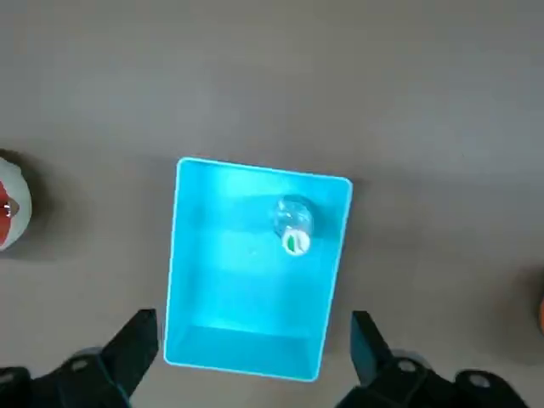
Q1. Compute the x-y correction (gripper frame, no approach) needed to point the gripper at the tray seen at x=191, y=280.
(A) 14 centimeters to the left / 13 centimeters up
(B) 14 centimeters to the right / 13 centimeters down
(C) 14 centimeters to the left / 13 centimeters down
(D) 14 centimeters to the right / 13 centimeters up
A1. C

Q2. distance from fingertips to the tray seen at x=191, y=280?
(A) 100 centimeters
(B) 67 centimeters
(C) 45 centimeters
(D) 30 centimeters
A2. C

